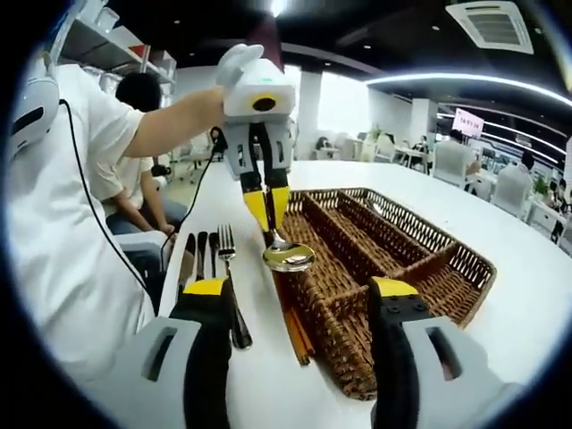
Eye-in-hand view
- How far apart, point to point, are the spot at 340,276 and the spot at 296,229? Measure in inches. Tell me briefly.
- ~5.1 in
- I'd like the distance from the camera to the spot at 362,54. Measure in inches. Answer in a sentence.
- The camera is 114.4 in from the spot at 362,54.
- Which one is less deep in the scene, the spot at 252,281 or the spot at 329,195? Answer in a sentence.
- The spot at 252,281 is in front.
- Camera-to-spot at 346,153 range? Measure in inches. Tell me briefly.
- Looks like 173.3 in.
- depth from camera for the spot at 340,276
Measure in inches. Tell me briefly.
- Depth: 9.0 in.
- Which of the spot at 296,229 or the spot at 405,121 is the shorter distance from the camera? Tell me briefly.
- The spot at 296,229.
